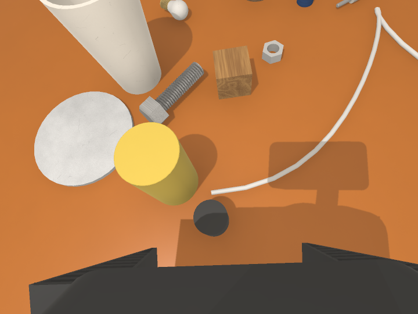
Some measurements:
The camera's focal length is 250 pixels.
Distance (the block at (232, 72), the cap at (211, 218))	0.13 meters
Distance (the point at (186, 135), the cup at (113, 38))	0.10 meters
Distance (the nut at (274, 48), the coaster at (81, 138))	0.22 meters
